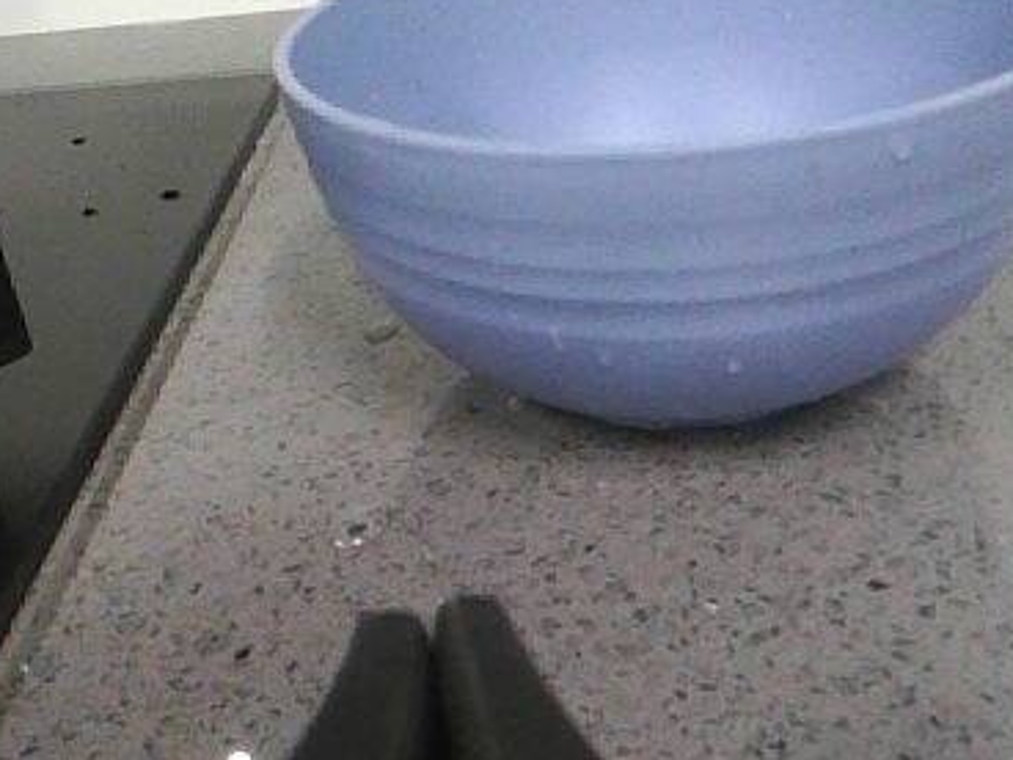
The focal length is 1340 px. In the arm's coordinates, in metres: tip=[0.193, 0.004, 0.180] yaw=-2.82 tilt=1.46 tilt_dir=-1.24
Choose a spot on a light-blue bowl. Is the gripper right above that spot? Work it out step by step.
Light-blue bowl: pixel (703, 161)
Spot straight below the gripper: below the picture
Offset right in the picture ≈ 0.040 m
Offset up in the picture ≈ 0.088 m
Picture right, in the arm's axes = (cos(yaw), sin(yaw)) = (cos(-2.82), sin(-2.82)) = (-0.949, -0.316)
Picture up, in the arm's axes = (-sin(yaw), cos(yaw)) = (0.316, -0.949)
Move = offset right × picture right + offset up × picture up = 0.040 × (-0.949, -0.316) + 0.088 × (0.316, -0.949) = (-0.010, -0.096) m
Goal = tip + move = (0.193, 0.004) + (-0.010, -0.096) = (0.183, -0.092) m
Length of the move = √((-0.010)² + (-0.096)²) = 0.097 m
Lined up (within 0.02 m)? 0.097 ≥ 0.02, so no
